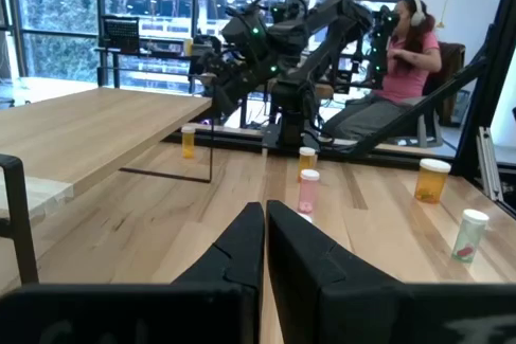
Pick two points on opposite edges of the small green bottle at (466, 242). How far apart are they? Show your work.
Real size ≈ 6.4 cm
Edges: (461, 260), (477, 211)
Size in the image = √((477 - 461)² + (260 - 211)²) = 52 px
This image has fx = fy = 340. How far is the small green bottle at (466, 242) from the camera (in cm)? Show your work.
Distance = focal length × real size / size in the image = 340 × 6.4 / 52 = 41.8 cm
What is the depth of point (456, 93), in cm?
72.1
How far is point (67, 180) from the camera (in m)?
0.23
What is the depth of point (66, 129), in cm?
33.8
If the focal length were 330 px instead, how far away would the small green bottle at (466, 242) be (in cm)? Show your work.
Distance = focal length × real size / size in the image = 330 × 6.4 / 52 = 40.6 cm
